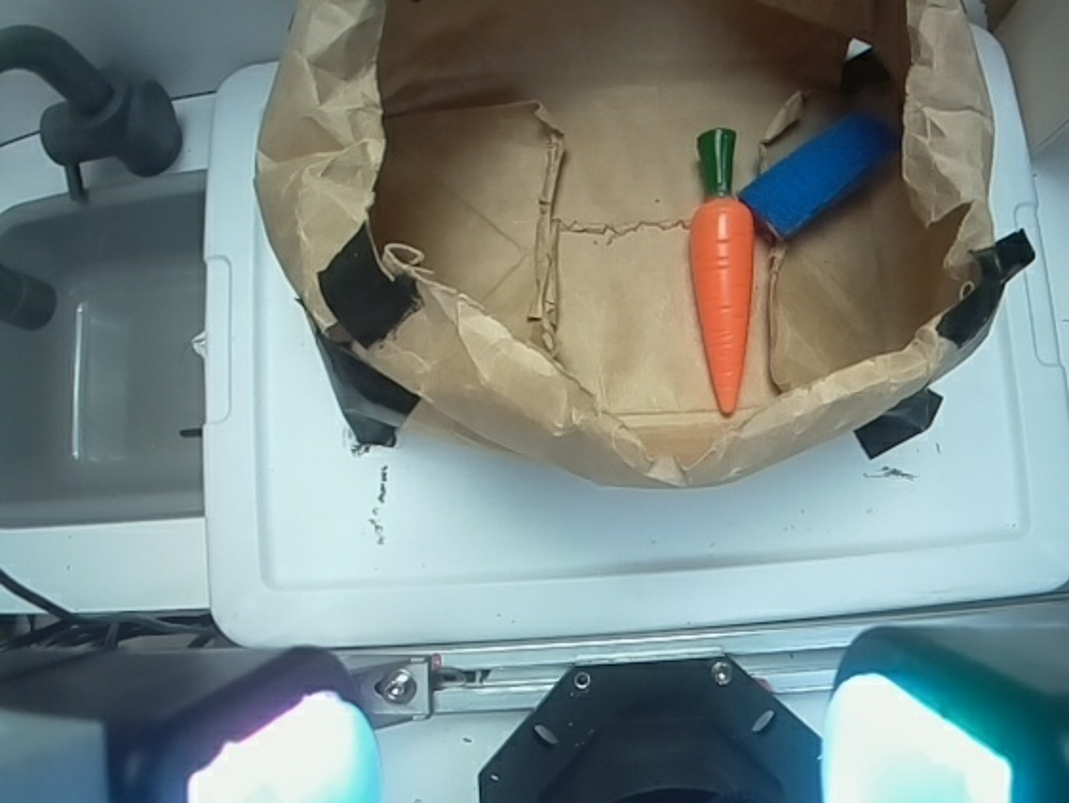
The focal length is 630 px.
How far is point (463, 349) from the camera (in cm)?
17.5
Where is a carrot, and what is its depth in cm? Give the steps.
Location: (723, 295)
Edges: (715, 403), (727, 130)
Size in the image = √((727 − 715)² + (403 − 130)²) = 273 px
True size ≈ 12.5 cm
Depth = focal length × true size / size in the image = 630 × 12.5 / 273 = 28.8 cm
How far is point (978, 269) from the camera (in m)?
0.17
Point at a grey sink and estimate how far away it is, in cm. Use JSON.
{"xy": [97, 383], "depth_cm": 36.8}
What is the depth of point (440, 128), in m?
0.30
